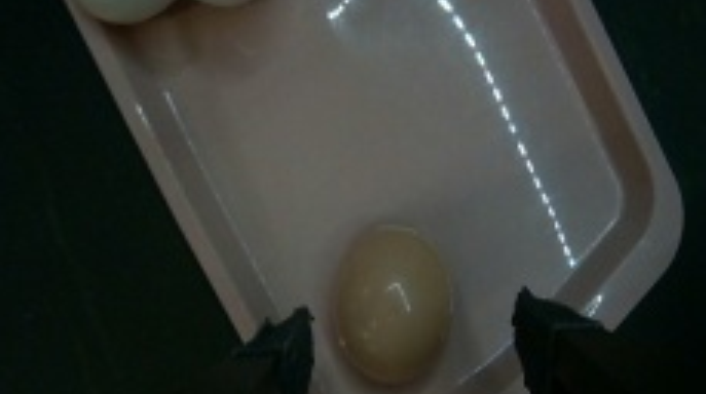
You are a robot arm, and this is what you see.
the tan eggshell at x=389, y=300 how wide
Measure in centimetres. 3.9 centimetres
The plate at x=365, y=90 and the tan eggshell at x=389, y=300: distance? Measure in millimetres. 63 millimetres
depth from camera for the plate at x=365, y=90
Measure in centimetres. 18.3 centimetres
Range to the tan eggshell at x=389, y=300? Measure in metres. 0.161 metres
